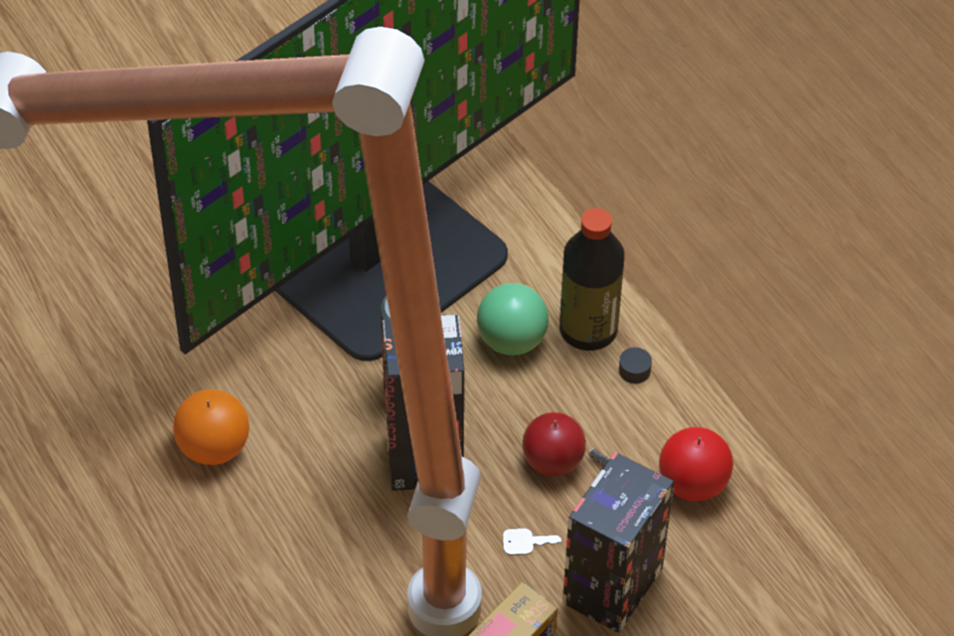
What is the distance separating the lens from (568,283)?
8.122ft

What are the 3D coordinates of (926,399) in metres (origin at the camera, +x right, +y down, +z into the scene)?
(0.638, 0.116, 3.468)

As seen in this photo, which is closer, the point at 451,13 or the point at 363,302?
the point at 451,13

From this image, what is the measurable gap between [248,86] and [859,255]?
6.392 feet

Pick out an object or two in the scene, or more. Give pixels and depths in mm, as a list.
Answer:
- ball (512, 319): 2485 mm
- bottle (591, 283): 2456 mm

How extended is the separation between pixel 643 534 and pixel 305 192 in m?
0.48

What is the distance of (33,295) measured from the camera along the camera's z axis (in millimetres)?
2582

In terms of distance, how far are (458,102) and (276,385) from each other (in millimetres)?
345

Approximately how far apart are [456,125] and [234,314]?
12.18 inches

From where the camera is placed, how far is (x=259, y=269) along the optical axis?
7.928 ft

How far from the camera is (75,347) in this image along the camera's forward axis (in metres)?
2.54

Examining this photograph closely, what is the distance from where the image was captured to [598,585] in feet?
7.53

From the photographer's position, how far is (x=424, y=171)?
2.54 m

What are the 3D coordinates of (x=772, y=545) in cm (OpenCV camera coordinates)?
(29.0, 22.3, 240.0)

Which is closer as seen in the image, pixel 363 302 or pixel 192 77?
pixel 192 77

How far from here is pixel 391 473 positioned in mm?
2409

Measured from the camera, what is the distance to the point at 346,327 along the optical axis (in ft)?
8.36
